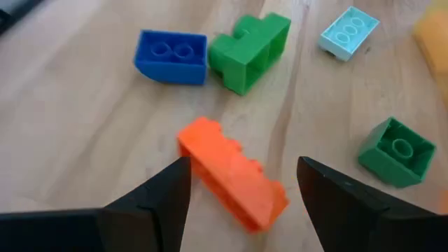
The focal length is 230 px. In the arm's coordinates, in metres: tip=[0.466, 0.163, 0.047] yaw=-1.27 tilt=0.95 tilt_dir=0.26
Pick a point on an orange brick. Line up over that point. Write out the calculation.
Orange brick: at (234, 183)
Going straight down, the gripper lands at: (247, 166)
Gap right in the image ~ -0.007 m
Gap up in the image ~ -0.008 m
Image right, in the arm's axes = (cos(yaw), sin(yaw)) = (cos(-1.27), sin(-1.27)) = (0.296, -0.955)
Image up, in the arm's axes = (-sin(yaw), cos(yaw)) = (0.955, 0.296)
Move = gap right * image right + gap up * image up = -0.007 * (0.296, -0.955) + (-0.008) * (0.955, 0.296) = (-0.010, 0.004) m
New position = tip + move = (0.466, 0.163) + (-0.010, 0.004) = (0.456, 0.167) m
Distance to move = sqrt((-0.010)**2 + 0.004**2) = 0.011 m
Lined up to begin with (within 0.02 m)? 0.011 < 0.02, so yes
